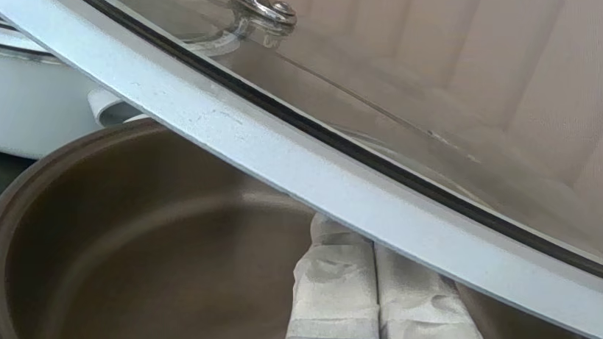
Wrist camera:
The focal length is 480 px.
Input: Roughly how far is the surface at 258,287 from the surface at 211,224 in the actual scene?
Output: approx 6.7 centimetres
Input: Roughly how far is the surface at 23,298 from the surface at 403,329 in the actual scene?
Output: approx 22.0 centimetres
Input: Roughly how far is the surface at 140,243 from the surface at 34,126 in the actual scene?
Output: approx 19.0 centimetres
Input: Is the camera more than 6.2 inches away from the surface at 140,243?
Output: Yes.
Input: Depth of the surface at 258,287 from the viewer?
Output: Close to 34.9 centimetres.
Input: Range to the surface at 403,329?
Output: The depth is 7.9 centimetres.
